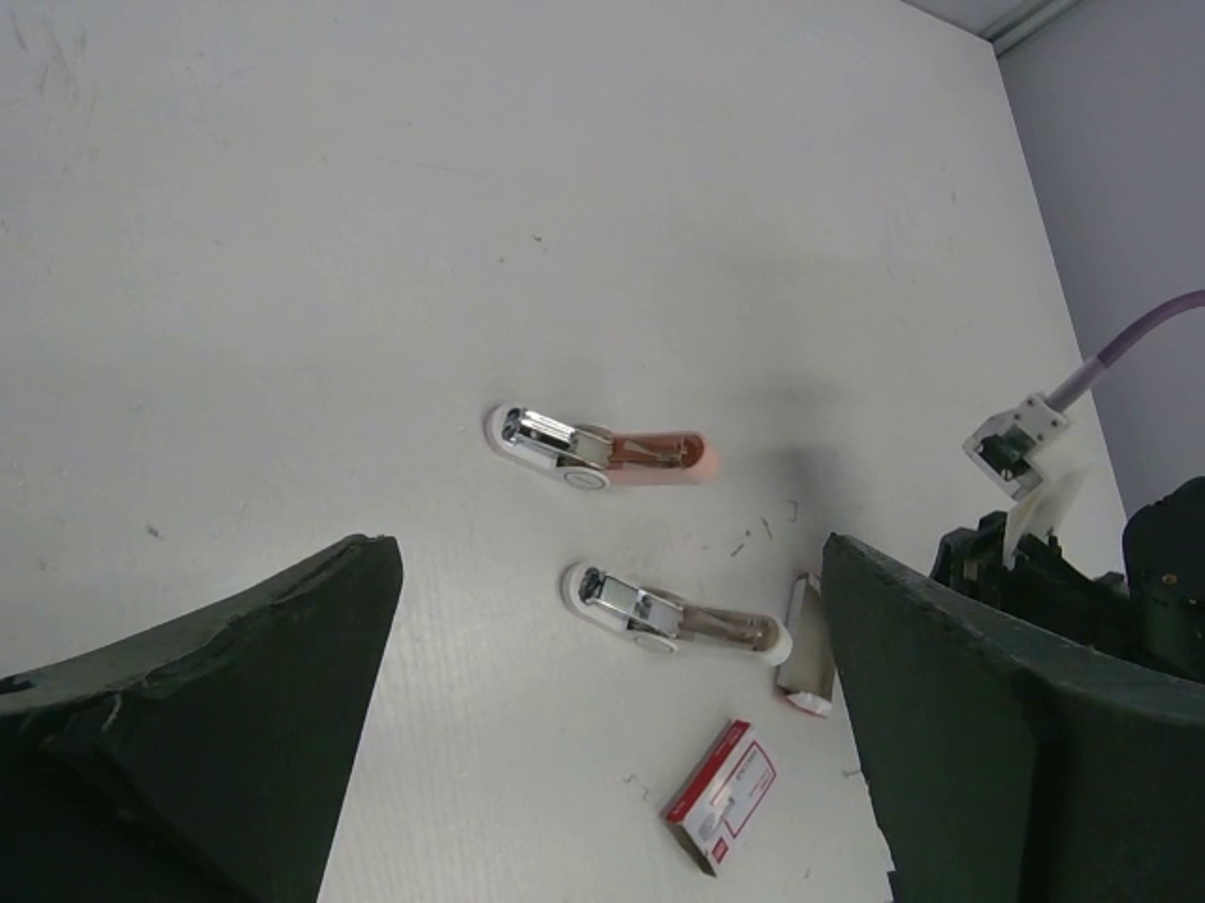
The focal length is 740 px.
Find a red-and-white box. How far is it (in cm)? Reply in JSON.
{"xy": [725, 798], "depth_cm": 37.2}
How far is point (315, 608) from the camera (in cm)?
11.2
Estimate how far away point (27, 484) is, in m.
0.26
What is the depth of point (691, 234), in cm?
46.9
